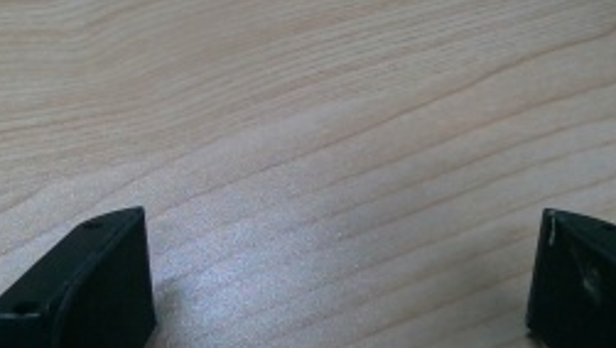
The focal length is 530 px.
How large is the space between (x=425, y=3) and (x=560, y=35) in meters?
0.037

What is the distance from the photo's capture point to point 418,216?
117 mm

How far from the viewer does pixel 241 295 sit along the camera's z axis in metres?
0.105

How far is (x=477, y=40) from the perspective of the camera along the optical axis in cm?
14.7

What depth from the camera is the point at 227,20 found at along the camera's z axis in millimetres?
146

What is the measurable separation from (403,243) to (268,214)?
0.029 m

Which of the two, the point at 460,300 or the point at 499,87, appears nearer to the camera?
the point at 460,300

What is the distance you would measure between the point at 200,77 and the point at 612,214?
102 millimetres

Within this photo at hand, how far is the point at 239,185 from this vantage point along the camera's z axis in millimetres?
119

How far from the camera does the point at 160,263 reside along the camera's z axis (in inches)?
4.24

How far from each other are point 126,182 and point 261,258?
0.035 m

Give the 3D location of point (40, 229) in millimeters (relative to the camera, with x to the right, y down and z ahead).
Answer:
(-57, 12, 110)

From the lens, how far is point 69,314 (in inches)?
2.44

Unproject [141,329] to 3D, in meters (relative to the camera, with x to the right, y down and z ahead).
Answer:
(-0.029, 0.027, 0.089)

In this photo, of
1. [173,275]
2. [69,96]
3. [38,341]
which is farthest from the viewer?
[69,96]

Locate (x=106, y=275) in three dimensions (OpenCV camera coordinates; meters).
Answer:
(-0.028, 0.014, 0.072)

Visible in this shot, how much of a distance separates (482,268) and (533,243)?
13 millimetres

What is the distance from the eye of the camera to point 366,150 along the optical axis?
0.411 feet

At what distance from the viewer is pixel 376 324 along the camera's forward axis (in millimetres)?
103

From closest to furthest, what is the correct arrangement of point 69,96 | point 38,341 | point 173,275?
point 38,341 → point 173,275 → point 69,96

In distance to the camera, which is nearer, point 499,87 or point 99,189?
point 99,189

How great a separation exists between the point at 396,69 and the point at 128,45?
7.0cm

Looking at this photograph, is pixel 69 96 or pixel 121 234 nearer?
pixel 121 234
